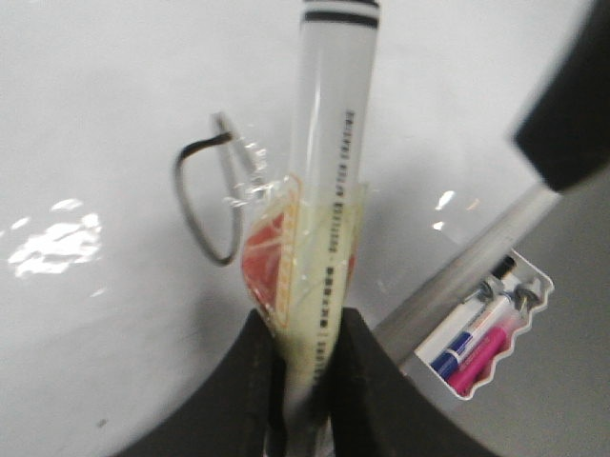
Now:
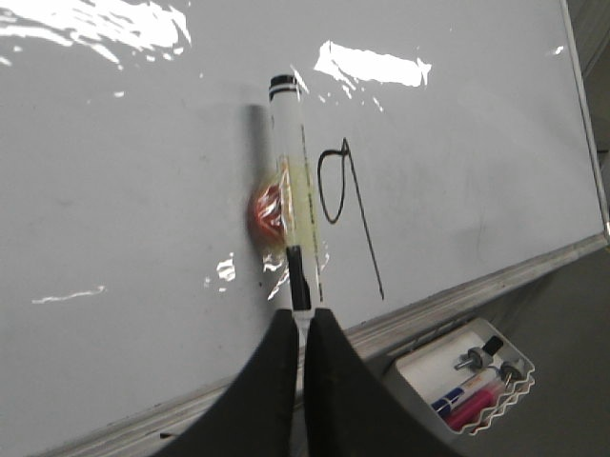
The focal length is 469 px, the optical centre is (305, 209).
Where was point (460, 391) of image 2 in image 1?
[468, 336]
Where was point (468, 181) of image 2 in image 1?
[450, 109]
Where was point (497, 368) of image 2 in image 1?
[509, 293]
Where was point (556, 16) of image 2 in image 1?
out of view
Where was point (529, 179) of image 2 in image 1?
[538, 74]
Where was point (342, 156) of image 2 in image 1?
[220, 146]
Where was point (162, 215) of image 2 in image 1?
out of view
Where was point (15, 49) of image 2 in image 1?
out of view
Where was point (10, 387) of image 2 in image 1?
out of view
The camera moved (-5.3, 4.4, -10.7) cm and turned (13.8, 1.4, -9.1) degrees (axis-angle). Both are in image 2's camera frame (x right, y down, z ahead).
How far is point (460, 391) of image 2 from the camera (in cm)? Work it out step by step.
In image 1: (468, 336)
Lens distortion: small
Corrected for the turn = (468, 336) rotated by (-13.8, -1.4, 9.1) degrees = (438, 493)
Disparity in y = 493 − 391 = 102 px
Pixels from centre = 493 − 209 = 284 px
Depth = (focal length × move down − pixels from centre × move ahead) ÷ disparity = (469 × 4.4 − 284 × (-10.7)) ÷ 102 = (2063.6 − (-3038.8)) ÷ 102 = 5102.4 ÷ 102 = 50.0 cm
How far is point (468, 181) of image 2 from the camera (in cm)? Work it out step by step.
In image 1: (450, 109)
Lens distortion: small
Corrected for the turn = (450, 109) rotated by (-13.8, -1.4, 9.1) degrees = (440, 246)
Disparity in y = 246 − 181 = 65 px
Pixels from centre = 246 − 209 = 37 px
Depth = (focal length × move down − pixels from centre × move ahead) ÷ disparity = (469 × 4.4 − 37 × (-10.7)) ÷ 65 = (2063.6 − (-395.9)) ÷ 65 = 2459.5 ÷ 65 = 37.8 cm
